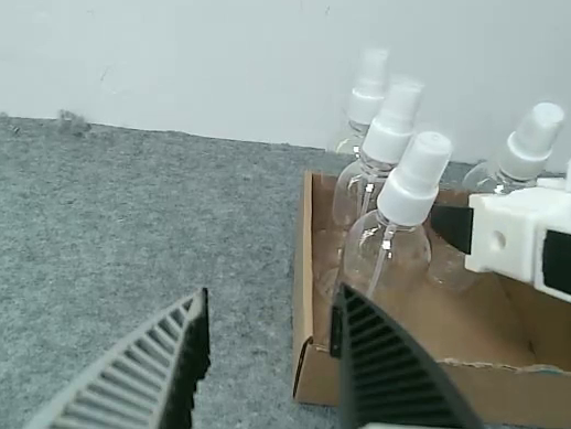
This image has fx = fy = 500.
Tell me which of pixel 40,424 and pixel 223,422 sits nearer to the lens. Reply in plain English. I'd say pixel 40,424.
What is the direct line distance between pixel 499,72 and pixel 235,136? I need it in mm. A rough figure will do. Reply in plain English. They're about 271 millimetres apart.
Looking at this photo, what's the depth of pixel 27,203? I need it in mm. A rough figure will do. Reply in plain English. It's about 415 millimetres away.
